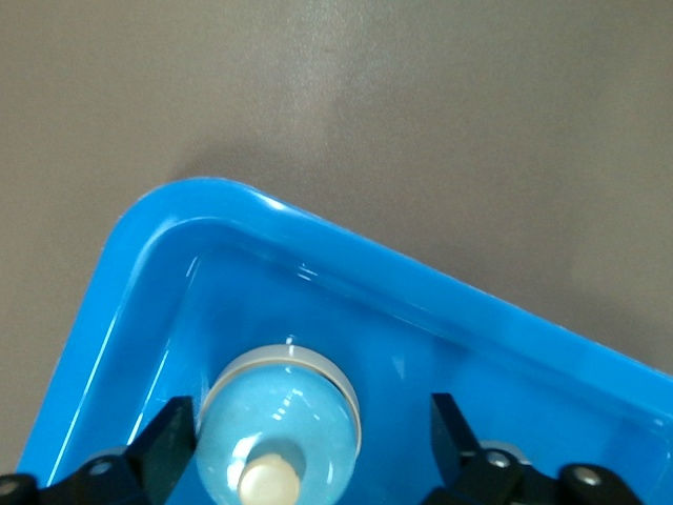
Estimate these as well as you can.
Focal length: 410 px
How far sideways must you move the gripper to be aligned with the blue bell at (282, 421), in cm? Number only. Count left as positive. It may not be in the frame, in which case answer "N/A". +0.8
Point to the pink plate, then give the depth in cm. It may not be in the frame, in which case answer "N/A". N/A
